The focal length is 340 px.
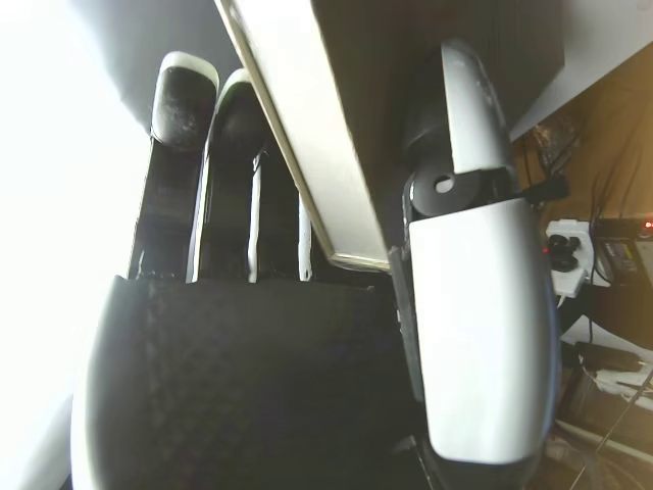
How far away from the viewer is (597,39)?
1.302 feet

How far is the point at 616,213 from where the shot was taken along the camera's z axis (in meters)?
0.668

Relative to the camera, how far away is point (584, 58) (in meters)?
0.425
